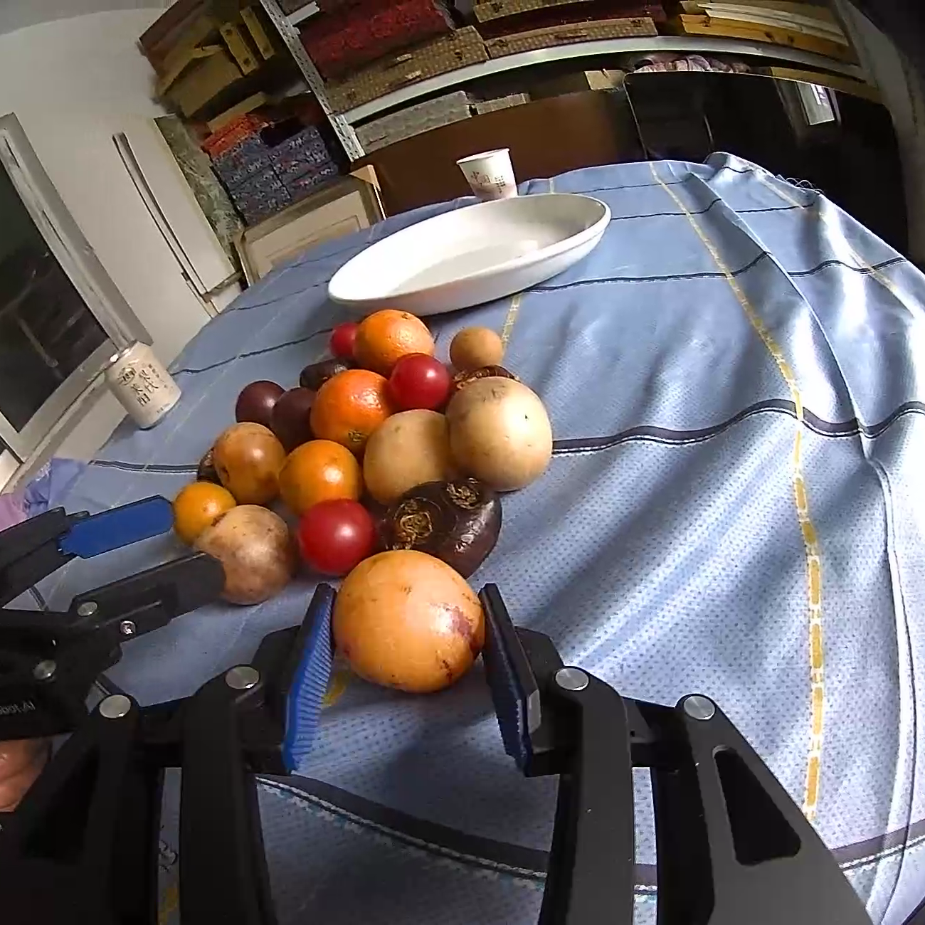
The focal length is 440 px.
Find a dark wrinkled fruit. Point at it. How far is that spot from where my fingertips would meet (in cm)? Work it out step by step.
Where the fingertips would meet: pixel (413, 606), depth ≈ 12.9 cm
Dark wrinkled fruit: pixel (451, 521), depth ≈ 15.1 cm
Forward = object depth − fingertip depth = 15.1 − 12.9 = 2.2 cm
Right of the fingertips ≈ 1.3 cm
Down from the fingertips ≈ -2.4 cm
Straight-line distance = √(forward² + right² + down²) = √(2.2² + 1.3² + (-2.4)²) = 3.5 cm
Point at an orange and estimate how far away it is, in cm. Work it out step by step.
Position in the image: (321, 470)
Opposite edges: (279, 485), (358, 463)
Apparent span = √((358 − 279)² + (485 − 463)²) = 82 px
Actual span ≈ 3.7 cm
Distance = focal length × actual span / apparent span = 440 × 3.7 / 82 = 19.9 cm
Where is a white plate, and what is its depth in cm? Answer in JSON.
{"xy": [483, 252], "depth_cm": 38.4}
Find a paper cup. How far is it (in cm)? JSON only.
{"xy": [487, 171], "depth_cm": 45.7}
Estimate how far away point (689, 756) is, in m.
0.053
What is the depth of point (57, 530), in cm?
15.5
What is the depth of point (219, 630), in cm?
17.2
